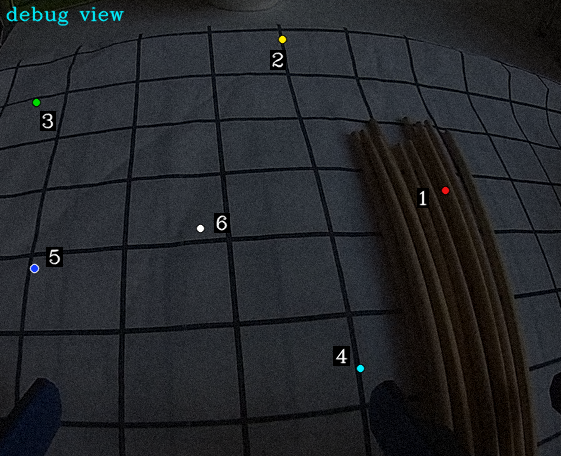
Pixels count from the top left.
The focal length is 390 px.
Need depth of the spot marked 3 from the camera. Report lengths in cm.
That's 20.4 centimeters.
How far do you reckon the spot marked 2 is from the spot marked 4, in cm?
roughly 20.9 centimeters
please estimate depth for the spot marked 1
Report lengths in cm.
The camera is 19.8 centimeters from the spot marked 1.
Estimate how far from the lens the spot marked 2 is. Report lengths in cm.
Maybe 24.2 centimeters.
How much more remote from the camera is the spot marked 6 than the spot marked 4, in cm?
Estimated 2.5 centimeters.
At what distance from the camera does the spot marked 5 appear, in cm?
15.1 centimeters, roughly.
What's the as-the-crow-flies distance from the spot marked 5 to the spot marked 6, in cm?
Just about 8.1 centimeters.
